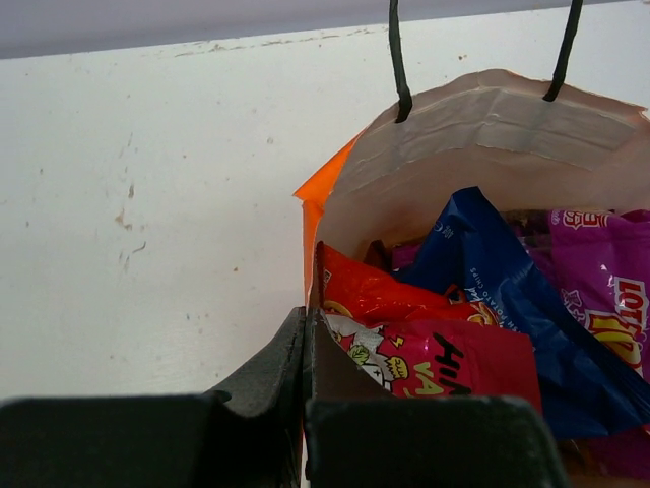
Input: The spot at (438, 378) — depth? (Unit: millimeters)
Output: roughly 151 mm
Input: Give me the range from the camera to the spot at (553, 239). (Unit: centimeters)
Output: roughly 19.8 cm
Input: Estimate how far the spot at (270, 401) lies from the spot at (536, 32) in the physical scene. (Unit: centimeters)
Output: roughly 64.5 cm
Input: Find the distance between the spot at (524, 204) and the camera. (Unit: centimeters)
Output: roughly 23.9 cm
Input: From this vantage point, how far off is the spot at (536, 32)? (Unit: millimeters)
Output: roughly 541 mm
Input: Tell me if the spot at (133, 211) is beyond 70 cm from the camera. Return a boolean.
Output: false
